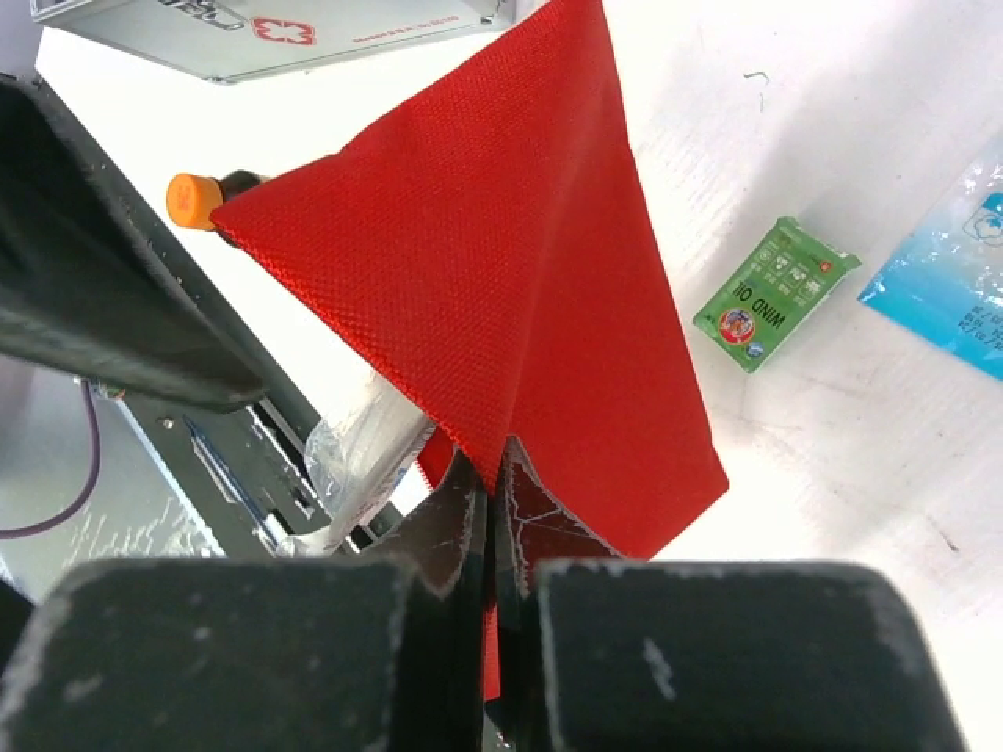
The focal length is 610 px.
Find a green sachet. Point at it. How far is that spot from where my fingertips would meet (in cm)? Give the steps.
Where the fingertips would meet: pixel (493, 447), depth ~ 14.9 cm
Green sachet: pixel (776, 292), depth ~ 24.7 cm
Ahead = object depth - fingertip depth = 24.7 - 14.9 = 9.8 cm
Right of the fingertips ~ 11.3 cm
Down from the fingertips ~ -5.2 cm
Straight-line distance = sqrt(ahead**2 + right**2 + down**2) = sqrt(9.8**2 + 11.3**2 + (-5.2)**2) = 15.8 cm
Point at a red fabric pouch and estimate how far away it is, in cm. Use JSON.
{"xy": [488, 267], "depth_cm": 12.8}
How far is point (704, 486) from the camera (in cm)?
24.5
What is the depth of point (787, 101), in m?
0.26
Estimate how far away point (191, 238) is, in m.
0.48
